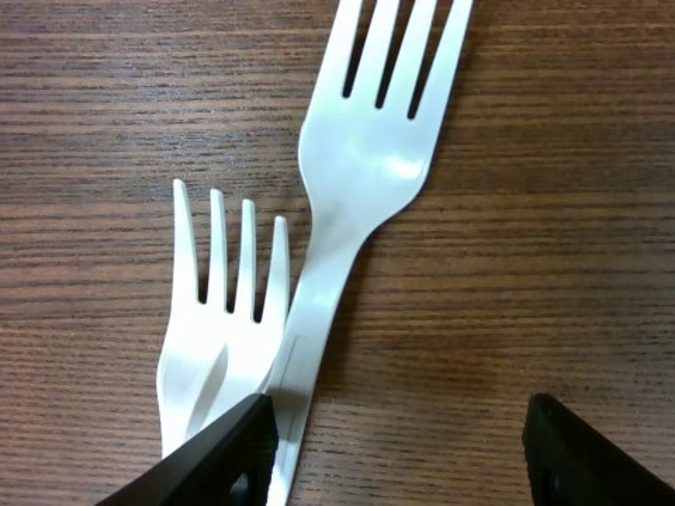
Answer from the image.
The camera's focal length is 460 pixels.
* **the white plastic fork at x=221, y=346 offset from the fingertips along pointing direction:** 0.6 inches
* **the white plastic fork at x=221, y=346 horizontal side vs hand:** Left
